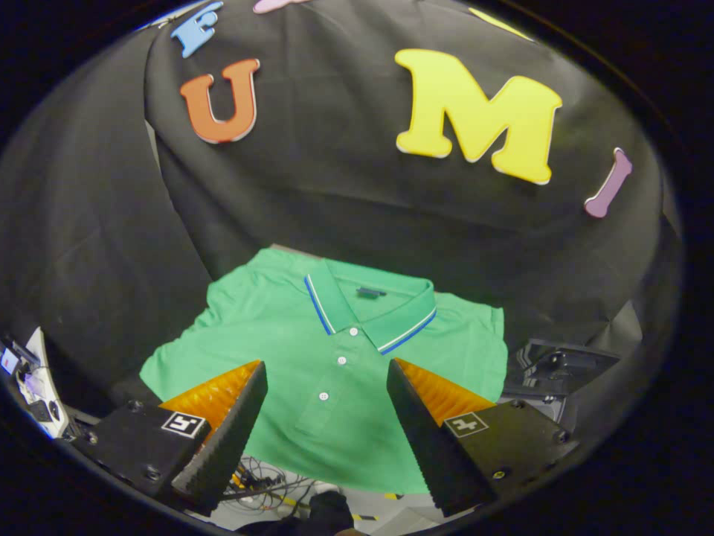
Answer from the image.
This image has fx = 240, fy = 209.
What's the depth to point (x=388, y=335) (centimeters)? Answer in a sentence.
I'd say 24.2 cm.
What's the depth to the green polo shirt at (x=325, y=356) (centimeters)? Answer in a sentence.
I'd say 22.6 cm.
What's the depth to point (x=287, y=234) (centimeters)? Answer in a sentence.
I'd say 85.6 cm.
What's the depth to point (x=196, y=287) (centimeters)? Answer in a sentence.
I'd say 97.8 cm.
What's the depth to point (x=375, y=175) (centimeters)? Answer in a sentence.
I'd say 60.7 cm.
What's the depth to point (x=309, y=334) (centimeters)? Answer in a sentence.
I'd say 24.3 cm.
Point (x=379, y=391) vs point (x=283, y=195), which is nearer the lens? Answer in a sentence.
Point (x=379, y=391) is nearer.
